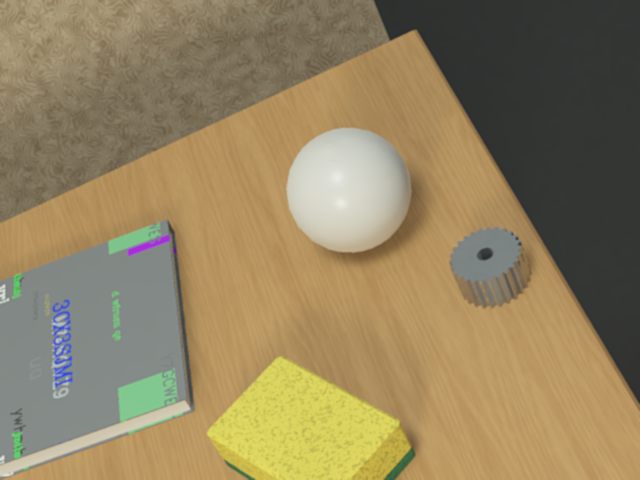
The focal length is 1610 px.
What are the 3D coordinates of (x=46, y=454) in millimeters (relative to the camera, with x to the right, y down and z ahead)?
(-144, 113, 845)

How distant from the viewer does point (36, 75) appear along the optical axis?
53.58 inches

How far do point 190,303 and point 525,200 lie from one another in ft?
3.403

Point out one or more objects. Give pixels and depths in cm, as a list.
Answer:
- ball (349,190): 83.0 cm
- gear (490,267): 80.7 cm

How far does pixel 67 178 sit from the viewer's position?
4.707 feet

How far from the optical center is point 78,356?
879 millimetres

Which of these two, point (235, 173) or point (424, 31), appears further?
point (424, 31)

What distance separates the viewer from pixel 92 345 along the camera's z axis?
881 millimetres

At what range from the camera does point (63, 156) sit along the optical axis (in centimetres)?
141.9

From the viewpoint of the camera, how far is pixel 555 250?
71.24 inches

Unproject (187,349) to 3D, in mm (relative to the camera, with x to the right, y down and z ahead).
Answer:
(-72, 59, 869)

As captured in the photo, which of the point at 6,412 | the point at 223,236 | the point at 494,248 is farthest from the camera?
the point at 223,236

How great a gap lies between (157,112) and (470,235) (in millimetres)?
639

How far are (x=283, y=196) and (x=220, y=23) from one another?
18.85 inches

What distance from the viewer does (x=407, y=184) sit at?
85.1 centimetres

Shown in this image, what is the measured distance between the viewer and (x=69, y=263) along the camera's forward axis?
0.936 metres

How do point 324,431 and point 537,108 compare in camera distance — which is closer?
point 324,431

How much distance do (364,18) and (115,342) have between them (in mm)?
611
